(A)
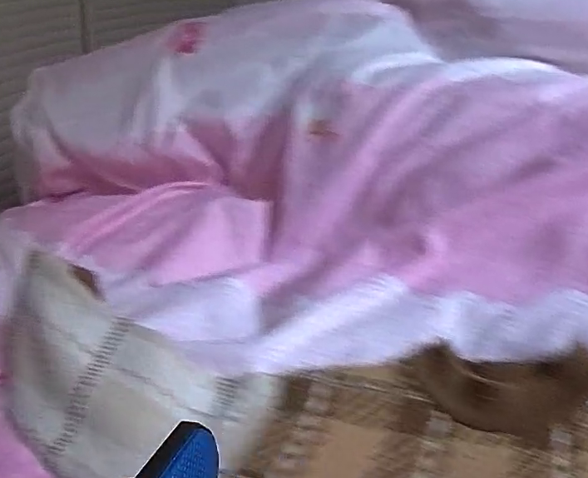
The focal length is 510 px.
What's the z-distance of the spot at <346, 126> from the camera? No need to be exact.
50 cm
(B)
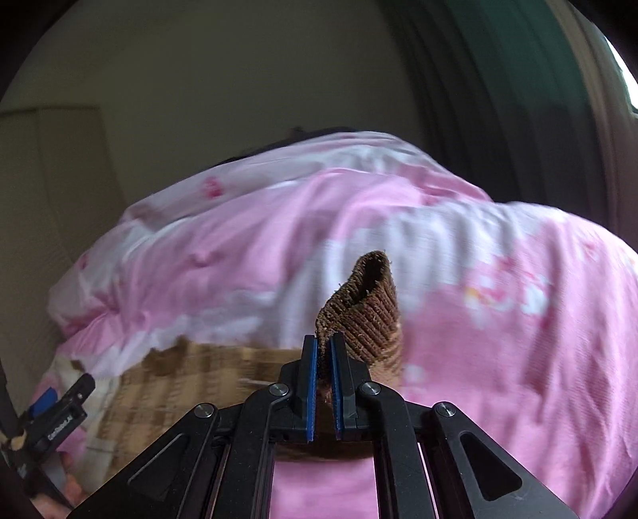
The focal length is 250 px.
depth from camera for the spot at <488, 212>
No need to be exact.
28 cm
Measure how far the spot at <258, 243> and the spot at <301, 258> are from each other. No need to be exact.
8 cm
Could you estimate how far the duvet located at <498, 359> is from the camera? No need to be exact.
20 cm
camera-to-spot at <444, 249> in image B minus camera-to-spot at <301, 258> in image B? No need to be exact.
-7 cm
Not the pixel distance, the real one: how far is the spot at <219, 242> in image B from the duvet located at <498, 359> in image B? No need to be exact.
45 cm
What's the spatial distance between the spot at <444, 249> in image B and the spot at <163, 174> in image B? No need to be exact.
241 cm
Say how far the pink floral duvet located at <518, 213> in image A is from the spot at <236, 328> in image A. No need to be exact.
25 cm
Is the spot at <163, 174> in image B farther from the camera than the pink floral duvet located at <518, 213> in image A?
yes
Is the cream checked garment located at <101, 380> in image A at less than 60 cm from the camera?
yes
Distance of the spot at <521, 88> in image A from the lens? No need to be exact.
43 cm
